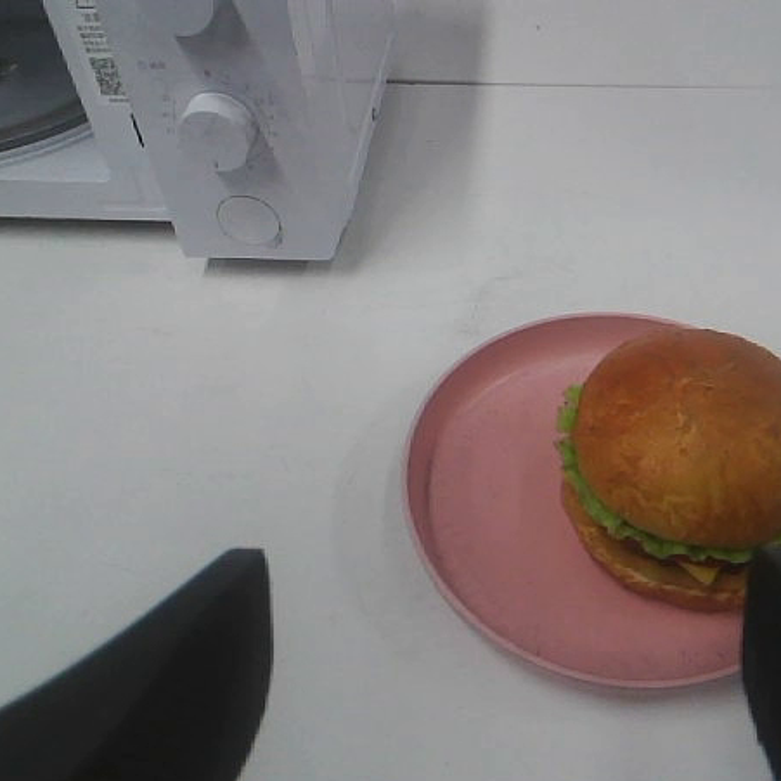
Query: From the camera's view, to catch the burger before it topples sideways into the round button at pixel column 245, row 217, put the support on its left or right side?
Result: left
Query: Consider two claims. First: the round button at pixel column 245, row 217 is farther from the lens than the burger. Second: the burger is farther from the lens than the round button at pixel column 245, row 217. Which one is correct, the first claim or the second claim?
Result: the first claim
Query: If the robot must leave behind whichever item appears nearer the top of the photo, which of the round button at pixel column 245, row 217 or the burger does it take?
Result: the burger
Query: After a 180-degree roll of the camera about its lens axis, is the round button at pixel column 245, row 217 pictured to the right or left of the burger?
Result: right
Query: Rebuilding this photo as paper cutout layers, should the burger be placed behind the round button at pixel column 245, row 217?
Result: no
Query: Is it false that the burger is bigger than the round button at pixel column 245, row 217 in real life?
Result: no
